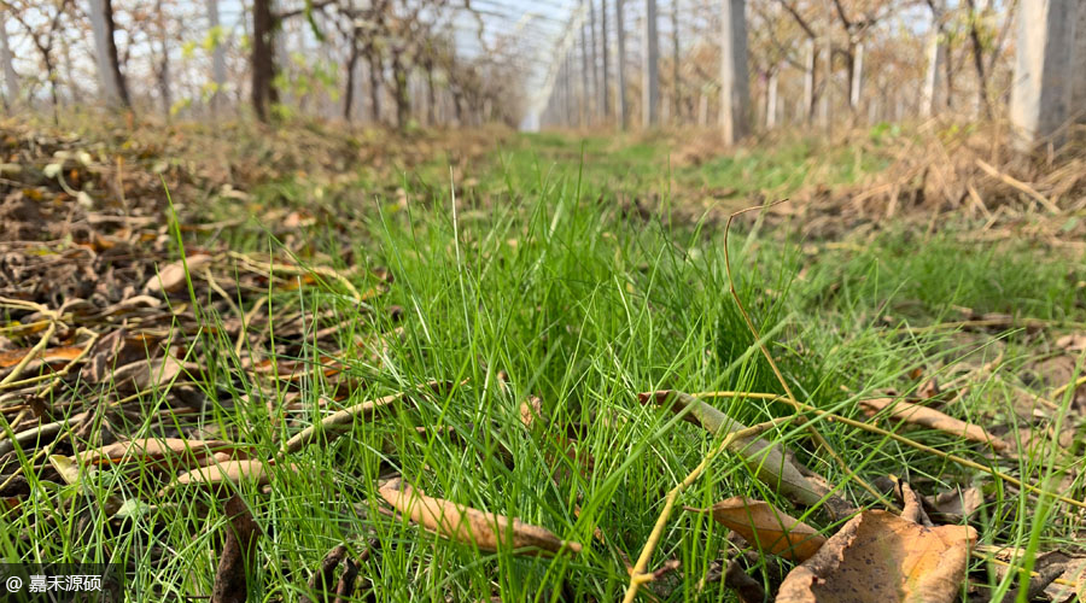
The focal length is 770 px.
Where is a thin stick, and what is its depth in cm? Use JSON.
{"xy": [777, 370], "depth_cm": 35.7}
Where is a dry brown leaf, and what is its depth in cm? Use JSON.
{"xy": [472, 524], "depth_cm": 32.8}
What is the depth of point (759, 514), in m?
0.344
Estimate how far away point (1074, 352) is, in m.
0.501
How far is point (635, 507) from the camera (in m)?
0.356
